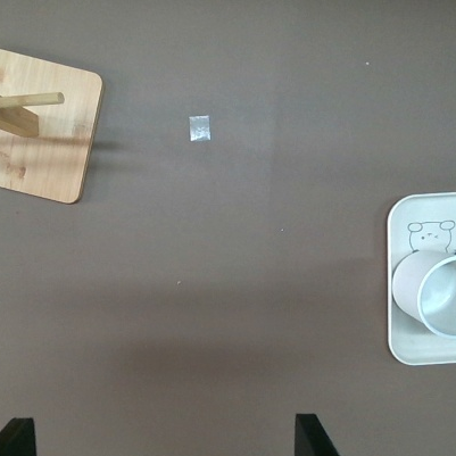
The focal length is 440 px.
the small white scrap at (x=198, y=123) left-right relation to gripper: right
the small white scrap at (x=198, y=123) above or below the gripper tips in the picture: above
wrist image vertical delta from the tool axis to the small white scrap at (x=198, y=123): up 19 cm
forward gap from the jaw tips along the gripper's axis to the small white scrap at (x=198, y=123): 39 cm
